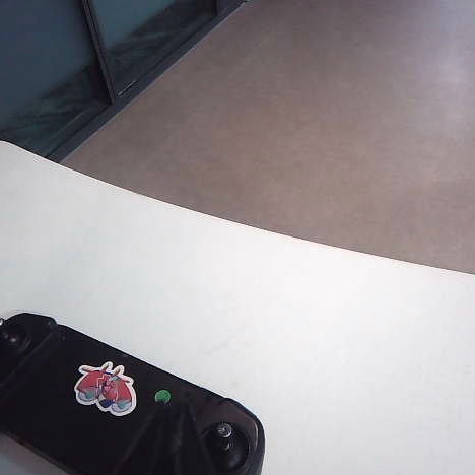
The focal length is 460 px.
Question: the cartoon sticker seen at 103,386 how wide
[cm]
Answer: 3 centimeters

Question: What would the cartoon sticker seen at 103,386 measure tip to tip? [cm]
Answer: 4 centimeters

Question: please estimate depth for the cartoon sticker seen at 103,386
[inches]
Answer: 12 inches

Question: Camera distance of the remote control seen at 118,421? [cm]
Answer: 29 centimeters

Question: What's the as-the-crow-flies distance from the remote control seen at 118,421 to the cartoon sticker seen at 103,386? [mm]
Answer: 29 millimeters

